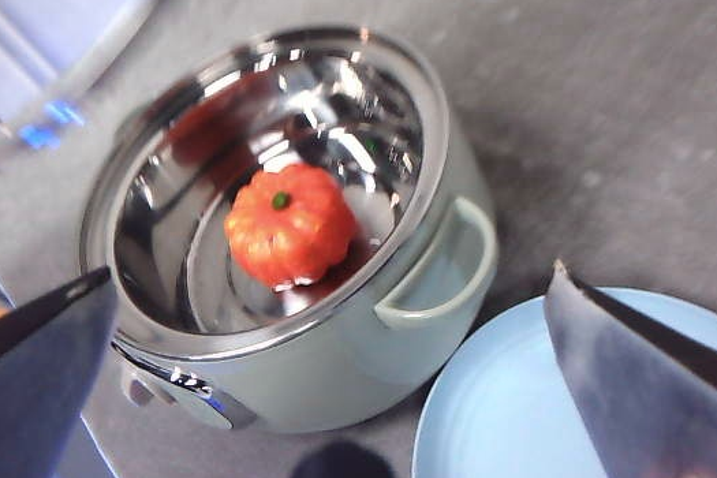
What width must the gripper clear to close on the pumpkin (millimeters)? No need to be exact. Approximately 78 millimetres
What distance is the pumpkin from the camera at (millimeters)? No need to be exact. Approximately 364 millimetres
